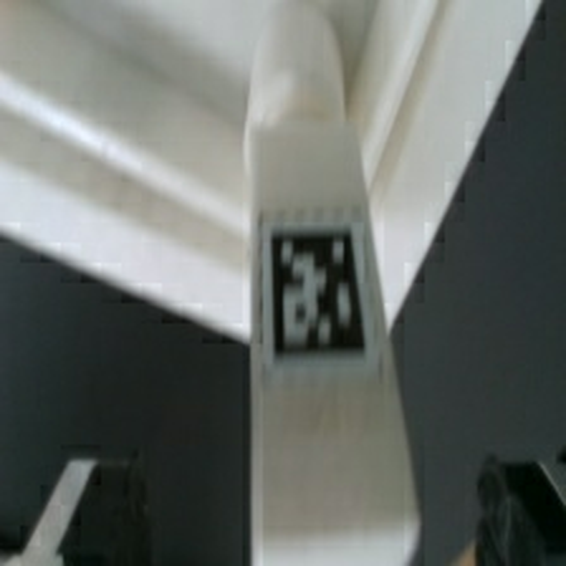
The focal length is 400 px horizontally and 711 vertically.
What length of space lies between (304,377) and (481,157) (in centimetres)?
11.3

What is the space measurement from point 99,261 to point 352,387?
4.40 inches

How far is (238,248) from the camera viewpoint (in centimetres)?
15.3

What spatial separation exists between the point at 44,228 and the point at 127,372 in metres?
0.098

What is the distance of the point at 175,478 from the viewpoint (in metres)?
0.289

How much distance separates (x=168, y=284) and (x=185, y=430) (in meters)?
0.120

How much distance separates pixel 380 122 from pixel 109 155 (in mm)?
91

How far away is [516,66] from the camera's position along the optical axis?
0.468 feet

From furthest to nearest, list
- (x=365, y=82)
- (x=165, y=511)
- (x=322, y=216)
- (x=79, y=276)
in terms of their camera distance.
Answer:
(x=165, y=511) → (x=79, y=276) → (x=365, y=82) → (x=322, y=216)

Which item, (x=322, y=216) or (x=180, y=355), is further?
(x=180, y=355)

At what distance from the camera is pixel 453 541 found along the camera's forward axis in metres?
0.301

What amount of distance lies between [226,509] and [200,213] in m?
0.190

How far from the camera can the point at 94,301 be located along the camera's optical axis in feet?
0.690

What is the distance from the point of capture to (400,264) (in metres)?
0.144

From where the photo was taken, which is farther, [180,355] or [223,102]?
[180,355]

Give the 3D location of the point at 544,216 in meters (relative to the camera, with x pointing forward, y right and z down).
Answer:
(0.169, 0.109, -0.015)

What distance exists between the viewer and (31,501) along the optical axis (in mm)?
323

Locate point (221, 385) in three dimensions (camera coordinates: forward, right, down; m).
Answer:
(0.236, -0.039, 0.036)

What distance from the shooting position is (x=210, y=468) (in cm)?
27.8

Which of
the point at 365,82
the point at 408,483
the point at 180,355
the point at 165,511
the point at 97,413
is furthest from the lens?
the point at 165,511

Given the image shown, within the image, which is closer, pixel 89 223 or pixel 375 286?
pixel 375 286

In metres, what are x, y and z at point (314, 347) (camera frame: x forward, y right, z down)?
(0.085, 0.006, 0.008)

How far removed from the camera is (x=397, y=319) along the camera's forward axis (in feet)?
0.659
